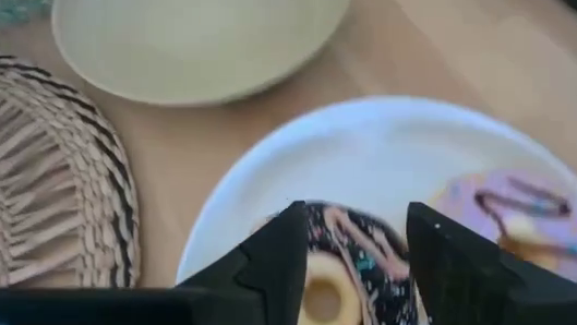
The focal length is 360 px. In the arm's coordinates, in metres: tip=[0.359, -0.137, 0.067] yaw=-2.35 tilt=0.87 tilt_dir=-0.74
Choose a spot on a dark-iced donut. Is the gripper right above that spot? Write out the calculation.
Dark-iced donut: pixel (339, 267)
Spot straight below the gripper: (351, 261)
Error right in the picture ≈ -0.004 m
Error up in the picture ≈ -0.003 m
Picture right, in the arm's axes = (cos(yaw), sin(yaw)) = (cos(-2.35), sin(-2.35)) = (-0.703, -0.711)
Picture up, in the arm's axes = (-sin(yaw), cos(yaw)) = (0.711, -0.703)
Move = error right × picture right + error up × picture up = -0.004 × (-0.703, -0.711) + (-0.003) × (0.711, -0.703) = (0.001, 0.005) m
Target = tip + move = (0.359, -0.137) + (0.001, 0.005) = (0.360, -0.132) m
Length of the move = √(0.001² + 0.005²) = 0.005 m
Lined up (within 0.02 m)? 0.005 < 0.02, so yes
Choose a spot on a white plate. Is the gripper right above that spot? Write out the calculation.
White plate: pixel (410, 148)
Spot straight below the gripper: (351, 261)
Error right in the picture ≈ 0.035 m
Error up in the picture ≈ 0.066 m
Picture right, in the arm's axes = (cos(yaw), sin(yaw)) = (cos(-2.35), sin(-2.35)) = (-0.703, -0.711)
Picture up, in the arm's axes = (-sin(yaw), cos(yaw)) = (0.711, -0.703)
Move = error right × picture right + error up × picture up = 0.035 × (-0.703, -0.711) + 0.066 × (0.711, -0.703) = (0.022, -0.071) m
Target = tip + move = (0.359, -0.137) + (0.022, -0.071) = (0.381, -0.208) m
Length of the move = √(0.022² + (-0.071)²) = 0.074 m
Lined up (within 0.02 m)? 0.074 ≥ 0.02, so no
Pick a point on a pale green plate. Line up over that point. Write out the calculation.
Pale green plate: pixel (193, 27)
Spot straight below the gripper: (351, 261)
Error right in the picture ≈ -0.102 m
Error up in the picture ≈ 0.166 m
Picture right, in the arm's axes = (cos(yaw), sin(yaw)) = (cos(-2.35), sin(-2.35)) = (-0.703, -0.711)
Picture up, in the arm's axes = (-sin(yaw), cos(yaw)) = (0.711, -0.703)
Move = error right × picture right + error up × picture up = -0.102 × (-0.703, -0.711) + 0.166 × (0.711, -0.703) = (0.190, -0.044) m
Target = tip + move = (0.359, -0.137) + (0.190, -0.044) = (0.549, -0.181) m
Length of the move = √(0.190² + (-0.044)²) = 0.195 m
Lined up before the move (within 0.02 m)? 0.195 ≥ 0.02, so no
